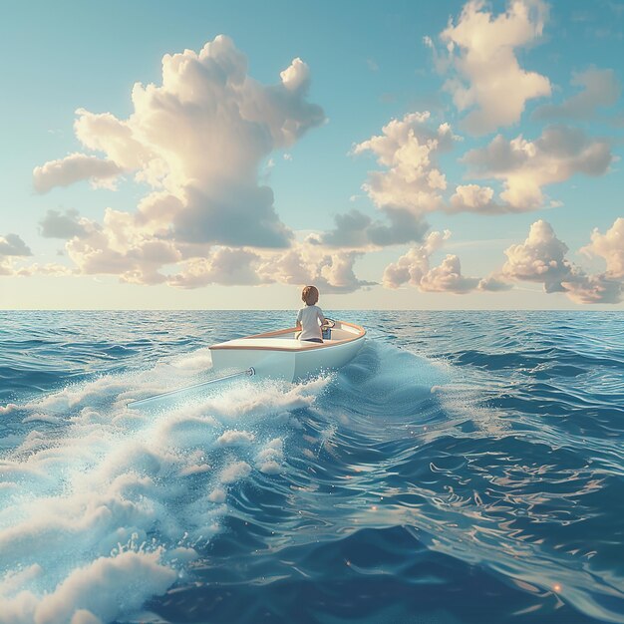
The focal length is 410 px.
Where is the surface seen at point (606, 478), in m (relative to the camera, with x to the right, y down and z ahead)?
(3.52, 2.00, 4.89)

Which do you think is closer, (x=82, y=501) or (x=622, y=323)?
(x=82, y=501)

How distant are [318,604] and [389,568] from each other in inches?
27.4

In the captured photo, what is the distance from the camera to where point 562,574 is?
3.24 m

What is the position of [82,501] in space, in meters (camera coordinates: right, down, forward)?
(-2.06, 1.70, 3.67)

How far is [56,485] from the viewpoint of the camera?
13.8ft

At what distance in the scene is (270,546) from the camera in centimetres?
353

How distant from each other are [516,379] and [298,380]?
6060 millimetres

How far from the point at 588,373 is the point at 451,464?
8835 millimetres

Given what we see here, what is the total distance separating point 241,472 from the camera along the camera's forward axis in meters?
4.85

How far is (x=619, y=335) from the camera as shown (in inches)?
966

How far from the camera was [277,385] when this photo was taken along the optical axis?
368 inches

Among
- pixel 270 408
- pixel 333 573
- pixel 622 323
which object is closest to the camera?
pixel 333 573

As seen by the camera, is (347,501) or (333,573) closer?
(333,573)

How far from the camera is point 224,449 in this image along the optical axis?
18.2ft

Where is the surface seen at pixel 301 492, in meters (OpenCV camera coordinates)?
(-0.12, 2.06, 4.65)

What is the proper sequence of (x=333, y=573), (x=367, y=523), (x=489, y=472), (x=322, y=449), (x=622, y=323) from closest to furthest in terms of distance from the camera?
(x=333, y=573), (x=367, y=523), (x=489, y=472), (x=322, y=449), (x=622, y=323)

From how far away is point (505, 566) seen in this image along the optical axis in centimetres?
328

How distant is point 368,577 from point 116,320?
177 ft

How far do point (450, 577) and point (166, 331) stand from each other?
30.3 m

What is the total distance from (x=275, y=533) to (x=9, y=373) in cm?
1092

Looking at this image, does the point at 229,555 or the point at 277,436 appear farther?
the point at 277,436

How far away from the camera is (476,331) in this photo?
28703 mm
